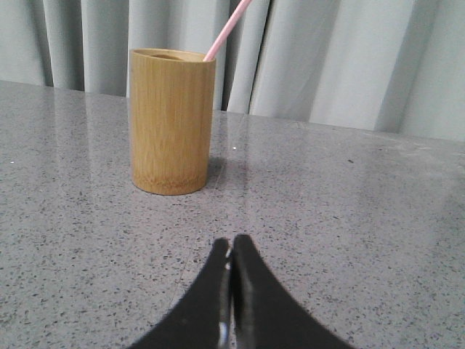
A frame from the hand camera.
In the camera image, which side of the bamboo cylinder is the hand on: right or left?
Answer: right
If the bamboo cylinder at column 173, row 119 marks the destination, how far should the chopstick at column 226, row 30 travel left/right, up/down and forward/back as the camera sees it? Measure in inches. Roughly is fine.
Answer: left by 2; down by 3; back by 1
